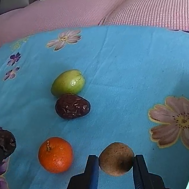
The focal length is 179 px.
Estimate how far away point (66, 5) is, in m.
0.565
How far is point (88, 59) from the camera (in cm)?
29.7
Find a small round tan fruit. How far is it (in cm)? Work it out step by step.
Location: (117, 159)
Opposite edges: (104, 172), (129, 147)
Apparent size = √((129 - 104)² + (172 - 147)²) = 35 px
Actual size ≈ 2.5 cm
Depth = focal length · actual size / apparent size = 179 · 2.5 / 35 = 12.8 cm
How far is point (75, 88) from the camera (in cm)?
24.3
